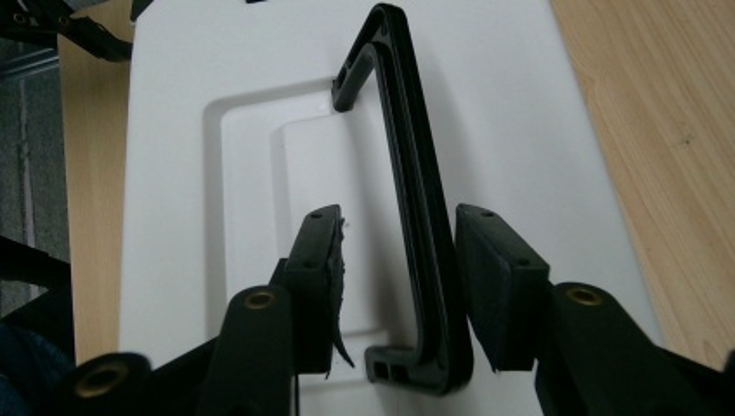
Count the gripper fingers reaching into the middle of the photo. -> Two
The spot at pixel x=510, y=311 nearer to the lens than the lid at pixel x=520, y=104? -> yes
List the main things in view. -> Gripper fingers, a black handle-like piece, a white panel, a wooden surface
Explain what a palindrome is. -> A palindrome is a word or phrase that reads the same forwards and backwards, such as "level".
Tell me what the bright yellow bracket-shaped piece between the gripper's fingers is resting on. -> The piece is black, not yellow; it's on a white surface.
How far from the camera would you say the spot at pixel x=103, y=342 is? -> 27.6 cm
